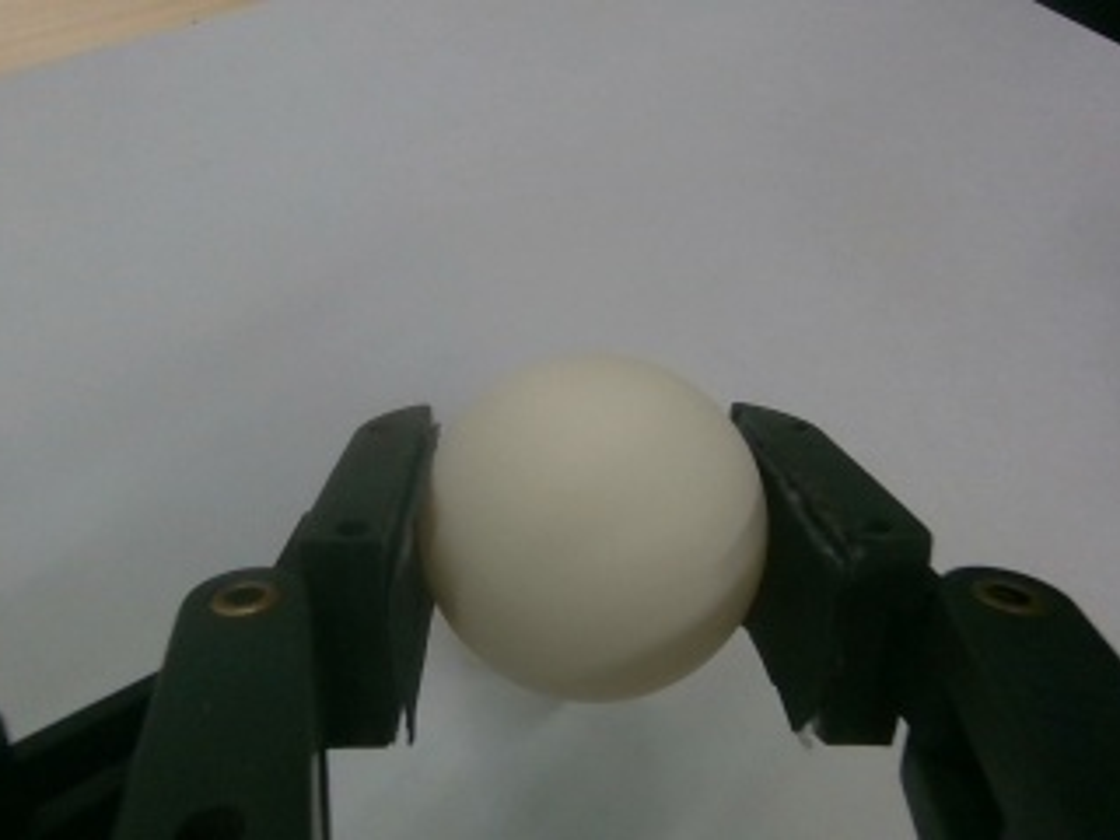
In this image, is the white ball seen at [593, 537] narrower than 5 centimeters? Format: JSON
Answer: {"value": true}
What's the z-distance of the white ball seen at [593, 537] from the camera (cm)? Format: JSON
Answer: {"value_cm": 6.9}
